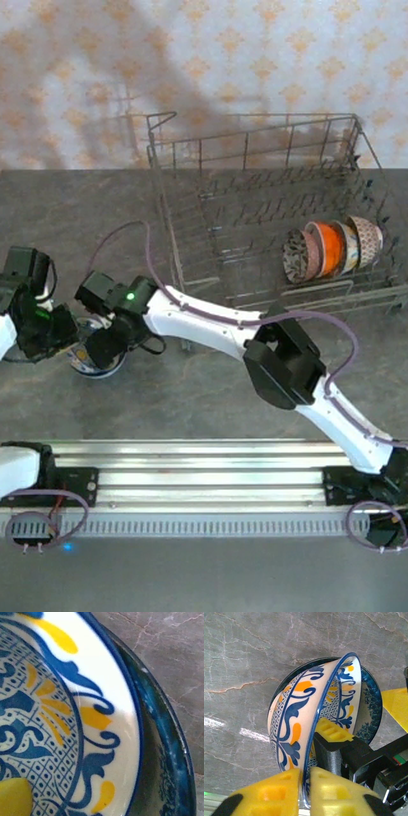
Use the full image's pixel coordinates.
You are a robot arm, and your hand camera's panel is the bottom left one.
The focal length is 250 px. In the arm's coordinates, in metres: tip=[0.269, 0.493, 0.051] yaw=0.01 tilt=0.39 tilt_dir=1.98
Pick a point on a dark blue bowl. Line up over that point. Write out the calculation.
Dark blue bowl: at (169, 756)
Where the gripper would land: (132, 790)
Offset right in the picture ≈ 0.014 m
Offset up in the picture ≈ 0.023 m
Picture right, in the arm's axes = (cos(yaw), sin(yaw)) = (cos(0.01), sin(0.01)) = (1.000, 0.010)
Picture up, in the arm's axes = (-sin(yaw), cos(yaw)) = (-0.010, 1.000)
Move = offset right × picture right + offset up × picture up = 0.014 × (1.000, 0.010) + 0.023 × (-0.010, 1.000) = (0.014, 0.023) m
Target = tip + move = (0.269, 0.493) + (0.014, 0.023) = (0.283, 0.516) m
Distance to move = √(0.014² + 0.023²) = 0.027 m
Lined up to begin with (within 0.02 m)? 0.027 ≥ 0.02, so no
